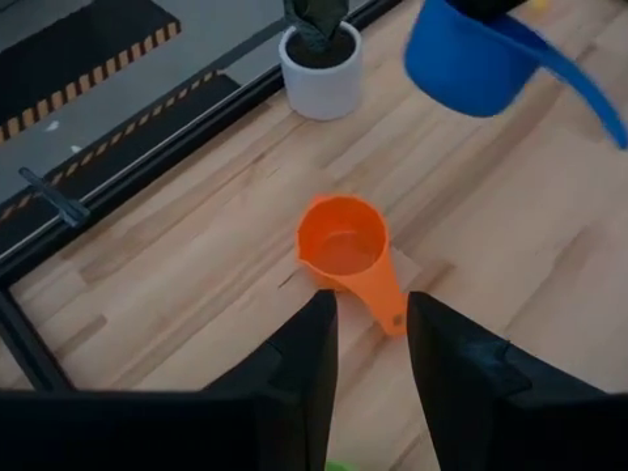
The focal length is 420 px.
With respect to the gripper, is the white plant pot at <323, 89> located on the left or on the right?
left
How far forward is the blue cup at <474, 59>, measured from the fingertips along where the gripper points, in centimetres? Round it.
14 centimetres
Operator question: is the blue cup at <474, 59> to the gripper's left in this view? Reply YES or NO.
NO
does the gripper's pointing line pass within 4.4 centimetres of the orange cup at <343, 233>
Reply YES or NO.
NO
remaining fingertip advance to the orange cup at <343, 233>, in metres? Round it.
0.32 metres
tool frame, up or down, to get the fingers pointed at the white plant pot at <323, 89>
up
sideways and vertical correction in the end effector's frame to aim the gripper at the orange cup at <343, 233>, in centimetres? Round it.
left: 1 centimetre, then down: 9 centimetres
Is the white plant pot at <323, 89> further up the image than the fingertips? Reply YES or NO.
YES
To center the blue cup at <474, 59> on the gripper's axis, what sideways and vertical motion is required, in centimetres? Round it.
right: 6 centimetres; up: 7 centimetres
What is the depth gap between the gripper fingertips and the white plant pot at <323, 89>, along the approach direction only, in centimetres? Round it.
41 centimetres
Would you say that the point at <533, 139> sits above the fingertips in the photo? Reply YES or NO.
YES
